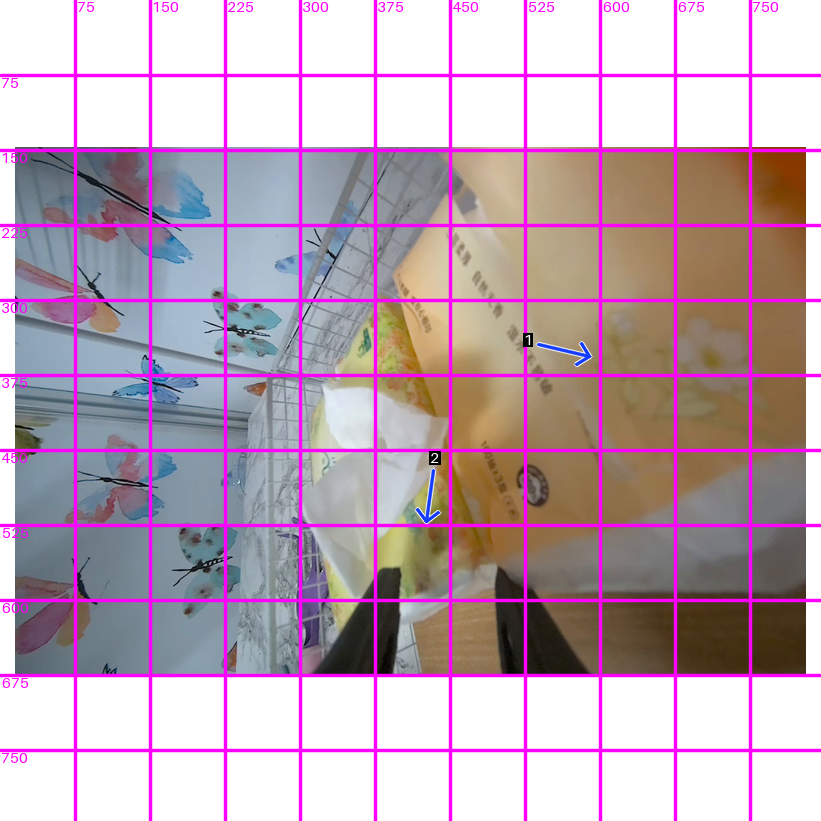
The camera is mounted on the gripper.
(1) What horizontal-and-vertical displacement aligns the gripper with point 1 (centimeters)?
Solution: 3.4 centimeters to the right / 6.8 centimeters up
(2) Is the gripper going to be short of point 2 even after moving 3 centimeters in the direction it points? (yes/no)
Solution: no
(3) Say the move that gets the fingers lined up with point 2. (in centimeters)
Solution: 0.5 centimeters to the left / 1.4 centimeters up
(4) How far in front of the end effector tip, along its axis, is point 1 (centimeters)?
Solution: roughly 0.6 centimeters
